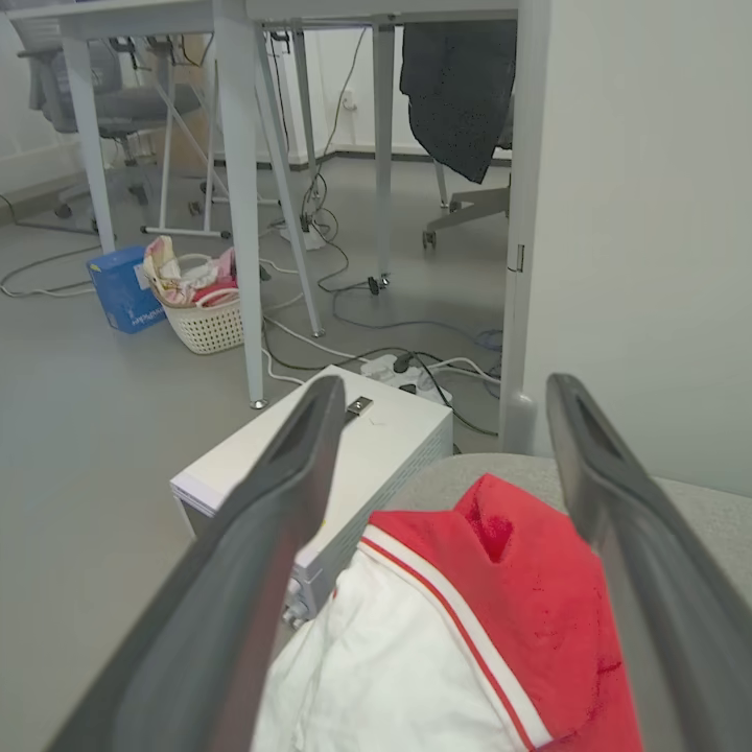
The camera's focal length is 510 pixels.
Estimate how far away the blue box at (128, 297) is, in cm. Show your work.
Physical span ≈ 20.9 cm
Edge pixels: (114, 251), (139, 329)
Apparent span = √((139 − 114)² + (329 − 251)²) = 82 px
Distance from the camera = focal length × physical span / apparent span = 510 × 20.9 / 82 = 130.0 cm
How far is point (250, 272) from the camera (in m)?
0.93
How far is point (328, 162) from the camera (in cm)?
306.0
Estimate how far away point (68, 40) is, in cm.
112.8
